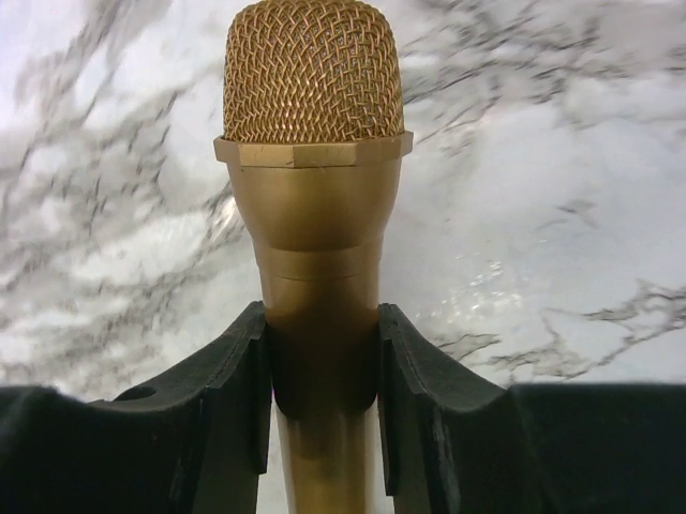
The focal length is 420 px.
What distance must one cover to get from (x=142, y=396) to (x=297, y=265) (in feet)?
0.153

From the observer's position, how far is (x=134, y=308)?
20.6 cm

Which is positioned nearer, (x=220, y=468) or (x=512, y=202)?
(x=220, y=468)

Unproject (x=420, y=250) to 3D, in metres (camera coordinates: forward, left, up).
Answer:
(0.189, -0.034, 0.004)

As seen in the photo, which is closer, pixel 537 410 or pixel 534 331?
pixel 537 410

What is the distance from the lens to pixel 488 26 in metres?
0.172

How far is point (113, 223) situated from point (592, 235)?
220mm

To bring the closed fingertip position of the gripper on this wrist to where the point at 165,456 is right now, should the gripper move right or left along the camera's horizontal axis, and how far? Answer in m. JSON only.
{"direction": "left", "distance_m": 0.017}

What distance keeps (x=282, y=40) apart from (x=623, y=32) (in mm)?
153

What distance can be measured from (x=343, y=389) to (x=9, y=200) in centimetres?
19.4

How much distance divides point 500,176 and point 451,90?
42 mm

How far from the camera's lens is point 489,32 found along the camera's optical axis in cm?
17.2

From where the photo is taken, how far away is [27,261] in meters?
0.207

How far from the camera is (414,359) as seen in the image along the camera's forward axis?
0.092 m

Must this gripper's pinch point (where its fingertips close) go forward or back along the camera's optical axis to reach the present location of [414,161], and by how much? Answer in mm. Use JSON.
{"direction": "forward", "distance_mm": 34}

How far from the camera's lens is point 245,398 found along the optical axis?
0.091 metres

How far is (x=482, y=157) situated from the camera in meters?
0.181

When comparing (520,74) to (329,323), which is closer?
(329,323)

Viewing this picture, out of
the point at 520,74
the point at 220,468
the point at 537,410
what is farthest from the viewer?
the point at 520,74

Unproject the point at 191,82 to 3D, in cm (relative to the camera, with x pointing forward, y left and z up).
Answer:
(18.6, 6.9, 7.8)

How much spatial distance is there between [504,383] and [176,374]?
6.27 inches

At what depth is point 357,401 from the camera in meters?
0.124

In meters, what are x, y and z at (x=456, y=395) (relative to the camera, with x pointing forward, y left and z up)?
(0.071, -0.019, -0.023)

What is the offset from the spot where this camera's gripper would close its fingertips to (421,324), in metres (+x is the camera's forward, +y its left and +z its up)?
(0.046, -0.041, -0.011)

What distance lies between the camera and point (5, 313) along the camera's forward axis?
213 mm

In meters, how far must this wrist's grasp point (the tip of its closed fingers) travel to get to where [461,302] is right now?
0.073

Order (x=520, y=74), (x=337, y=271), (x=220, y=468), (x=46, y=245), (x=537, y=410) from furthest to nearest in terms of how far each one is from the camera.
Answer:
(x=46, y=245) → (x=520, y=74) → (x=337, y=271) → (x=220, y=468) → (x=537, y=410)
